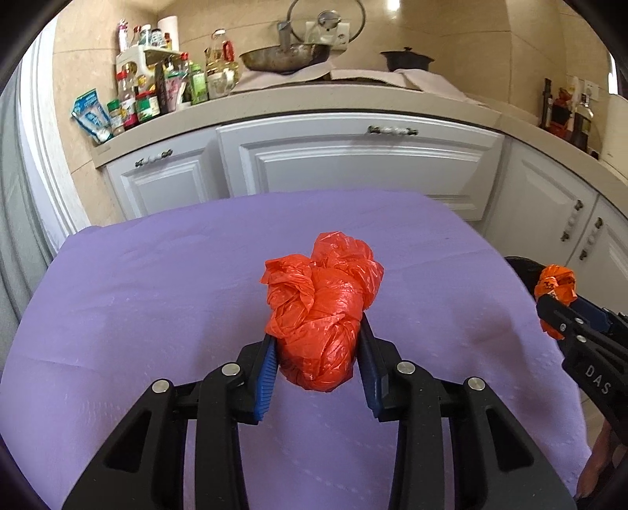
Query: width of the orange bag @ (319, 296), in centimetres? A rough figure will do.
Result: I'd estimate 4 centimetres.
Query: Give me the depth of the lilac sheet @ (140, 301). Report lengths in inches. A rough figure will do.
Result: Approximately 8 inches.
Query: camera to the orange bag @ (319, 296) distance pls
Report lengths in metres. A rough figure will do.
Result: 0.10 metres, roughly.
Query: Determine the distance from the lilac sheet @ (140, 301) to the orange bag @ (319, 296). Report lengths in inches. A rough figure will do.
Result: My estimate is 9 inches.
